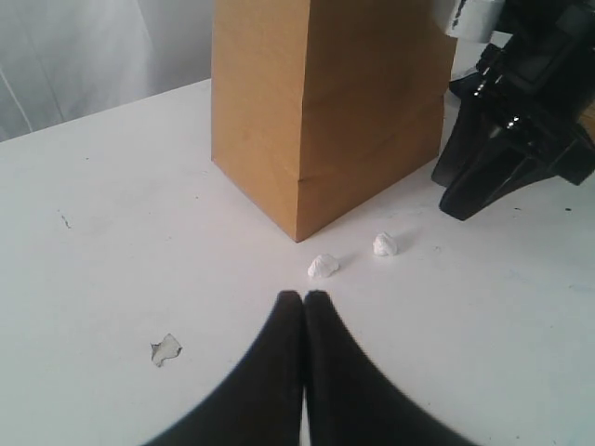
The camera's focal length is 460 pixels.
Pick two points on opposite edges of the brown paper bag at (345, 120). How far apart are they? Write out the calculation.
Real size: about 23.1 cm
Edges: (213, 120), (442, 120)
Apparent size = 442 - 213 = 229 px
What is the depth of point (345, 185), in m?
0.414
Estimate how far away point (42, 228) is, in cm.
46.6
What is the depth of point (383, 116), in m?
0.402
